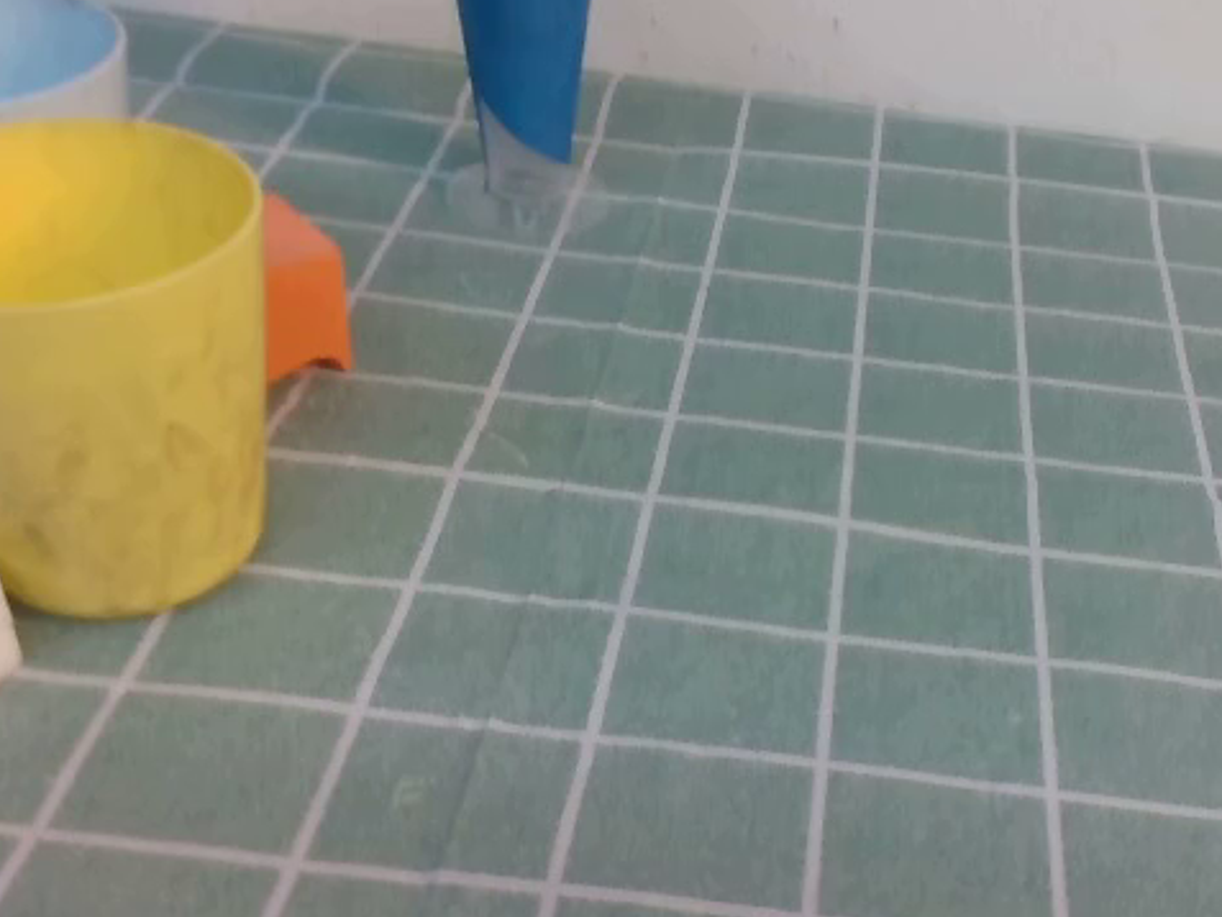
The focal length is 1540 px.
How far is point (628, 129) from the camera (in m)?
0.538
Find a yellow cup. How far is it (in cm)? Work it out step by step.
Pixel: (126, 224)
Edge pixels: (128, 121), (128, 613)
Apparent size = 613 - 121 = 492 px
Actual size ≈ 10.7 cm
Distance = focal length × actual size / apparent size = 1540 × 10.7 / 492 = 33.5 cm
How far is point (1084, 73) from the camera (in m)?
0.558
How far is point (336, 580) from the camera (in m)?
0.357
